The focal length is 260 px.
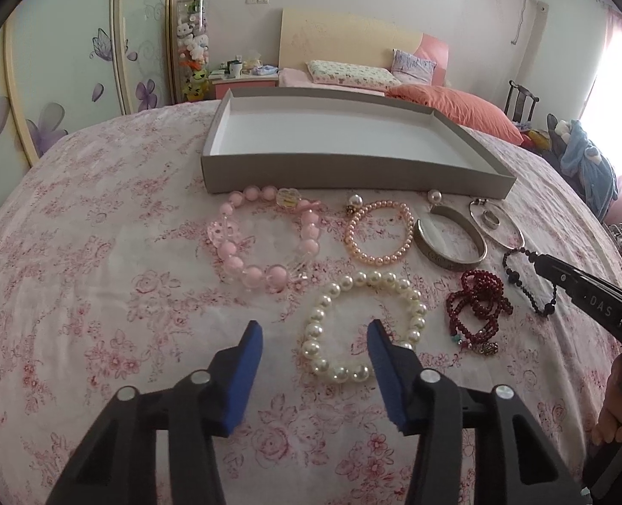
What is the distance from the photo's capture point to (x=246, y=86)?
5.159 feet

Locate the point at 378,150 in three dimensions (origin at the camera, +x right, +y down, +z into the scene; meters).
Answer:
(0.076, -0.116, 0.275)

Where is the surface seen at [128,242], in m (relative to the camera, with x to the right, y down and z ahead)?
(-0.134, -0.009, 0.158)

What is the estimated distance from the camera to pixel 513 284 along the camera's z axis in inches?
6.67

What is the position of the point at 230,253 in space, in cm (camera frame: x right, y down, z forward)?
(-4.9, 0.1, 15.4)

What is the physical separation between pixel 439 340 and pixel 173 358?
0.15 metres

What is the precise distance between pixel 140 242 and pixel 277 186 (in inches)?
4.50

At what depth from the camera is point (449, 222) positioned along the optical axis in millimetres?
209

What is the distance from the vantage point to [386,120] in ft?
1.15

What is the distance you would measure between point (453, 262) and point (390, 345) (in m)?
0.11

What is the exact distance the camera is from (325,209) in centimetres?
19.9

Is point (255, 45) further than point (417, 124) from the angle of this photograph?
Yes

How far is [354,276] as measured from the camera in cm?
15.4

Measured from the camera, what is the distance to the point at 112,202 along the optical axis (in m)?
0.18

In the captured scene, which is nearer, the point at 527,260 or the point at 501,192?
the point at 527,260

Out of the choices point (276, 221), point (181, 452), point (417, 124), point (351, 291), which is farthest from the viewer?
point (417, 124)

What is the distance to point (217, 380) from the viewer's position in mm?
72

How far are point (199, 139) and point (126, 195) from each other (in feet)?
0.36

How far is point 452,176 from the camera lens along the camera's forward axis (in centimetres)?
21.7

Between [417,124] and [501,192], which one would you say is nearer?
[501,192]

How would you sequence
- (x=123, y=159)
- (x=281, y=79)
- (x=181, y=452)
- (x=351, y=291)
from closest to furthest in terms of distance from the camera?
(x=181, y=452)
(x=351, y=291)
(x=123, y=159)
(x=281, y=79)

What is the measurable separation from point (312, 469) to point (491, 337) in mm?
136

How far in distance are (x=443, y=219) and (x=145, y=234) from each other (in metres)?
0.24
